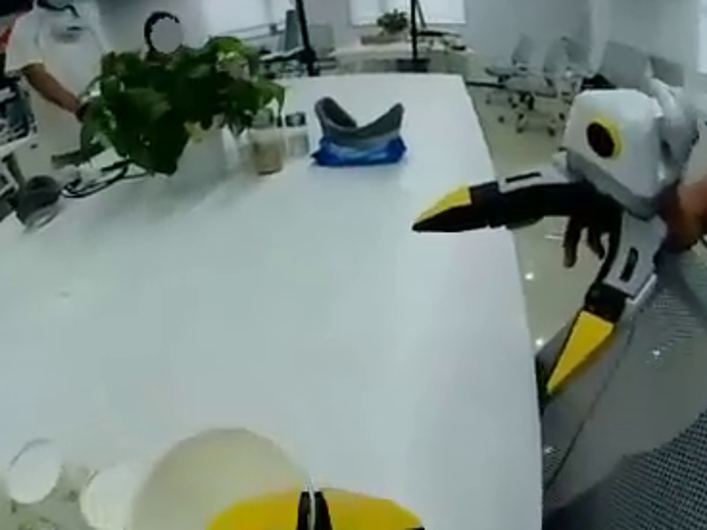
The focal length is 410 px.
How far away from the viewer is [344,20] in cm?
467.9

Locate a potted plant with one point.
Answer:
(168, 102)

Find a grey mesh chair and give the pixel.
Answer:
[700, 492]

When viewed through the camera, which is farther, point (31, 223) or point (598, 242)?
point (31, 223)

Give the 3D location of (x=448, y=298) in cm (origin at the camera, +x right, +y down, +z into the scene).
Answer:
(10.4, 3.5, 43.2)

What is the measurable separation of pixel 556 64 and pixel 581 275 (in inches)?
117.40

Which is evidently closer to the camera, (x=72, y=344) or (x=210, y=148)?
(x=72, y=344)

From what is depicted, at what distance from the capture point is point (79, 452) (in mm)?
278

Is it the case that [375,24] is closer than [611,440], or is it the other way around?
[611,440]

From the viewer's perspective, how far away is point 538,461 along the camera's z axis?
265mm

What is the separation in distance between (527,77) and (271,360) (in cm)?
435.2

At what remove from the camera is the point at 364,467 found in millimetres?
277

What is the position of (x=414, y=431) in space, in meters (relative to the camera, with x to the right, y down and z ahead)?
(0.050, 0.130, 0.301)

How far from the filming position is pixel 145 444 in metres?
0.292

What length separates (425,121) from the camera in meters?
1.005

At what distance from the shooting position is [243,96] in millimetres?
680

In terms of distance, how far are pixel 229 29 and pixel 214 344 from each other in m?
5.834

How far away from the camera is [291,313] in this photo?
0.427 metres

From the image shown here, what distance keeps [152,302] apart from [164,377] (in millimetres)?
135
